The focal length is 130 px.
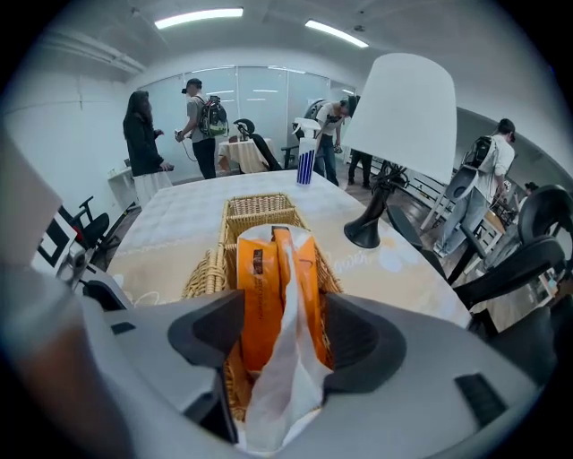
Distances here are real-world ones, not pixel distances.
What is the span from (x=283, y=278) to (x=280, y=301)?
0.077 ft

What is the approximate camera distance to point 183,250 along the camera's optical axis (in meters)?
0.26

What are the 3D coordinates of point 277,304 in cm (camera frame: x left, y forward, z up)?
(0.6, 11.9, -7.2)

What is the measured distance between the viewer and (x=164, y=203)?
1.349ft

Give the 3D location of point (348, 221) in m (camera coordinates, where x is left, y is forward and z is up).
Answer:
(-0.180, 0.361, 0.020)

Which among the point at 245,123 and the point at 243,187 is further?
the point at 245,123

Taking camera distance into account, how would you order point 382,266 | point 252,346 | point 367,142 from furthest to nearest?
point 382,266
point 367,142
point 252,346

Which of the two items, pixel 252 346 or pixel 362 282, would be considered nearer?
pixel 252 346

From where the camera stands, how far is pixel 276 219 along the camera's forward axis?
23.3cm

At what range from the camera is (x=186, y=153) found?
2.40 m

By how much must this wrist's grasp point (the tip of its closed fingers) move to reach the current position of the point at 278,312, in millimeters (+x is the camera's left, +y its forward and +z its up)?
(-1, 10, -26)

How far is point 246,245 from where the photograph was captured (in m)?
0.14

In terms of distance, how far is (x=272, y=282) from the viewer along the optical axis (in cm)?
12.6

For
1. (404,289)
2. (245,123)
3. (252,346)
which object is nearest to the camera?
(252,346)

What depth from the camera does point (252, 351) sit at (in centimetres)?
11.5

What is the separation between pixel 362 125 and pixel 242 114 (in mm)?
3330

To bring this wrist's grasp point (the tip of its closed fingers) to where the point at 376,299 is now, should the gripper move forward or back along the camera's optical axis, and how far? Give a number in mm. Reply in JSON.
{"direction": "forward", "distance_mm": 89}

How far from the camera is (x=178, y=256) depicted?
24.8 centimetres

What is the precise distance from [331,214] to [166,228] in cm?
47.8

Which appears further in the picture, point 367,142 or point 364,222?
point 364,222

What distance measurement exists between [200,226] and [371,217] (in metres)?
0.41

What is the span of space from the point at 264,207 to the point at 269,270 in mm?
179

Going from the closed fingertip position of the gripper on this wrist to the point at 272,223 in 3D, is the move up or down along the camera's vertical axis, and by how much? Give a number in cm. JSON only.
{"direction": "up", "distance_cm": 6.2}

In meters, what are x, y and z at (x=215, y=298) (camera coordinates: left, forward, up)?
(0.041, 0.070, -0.041)

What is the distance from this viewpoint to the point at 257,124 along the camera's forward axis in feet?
8.41

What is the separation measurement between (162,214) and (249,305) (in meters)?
0.46

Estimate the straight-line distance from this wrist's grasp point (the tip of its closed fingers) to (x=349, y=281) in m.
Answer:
0.18
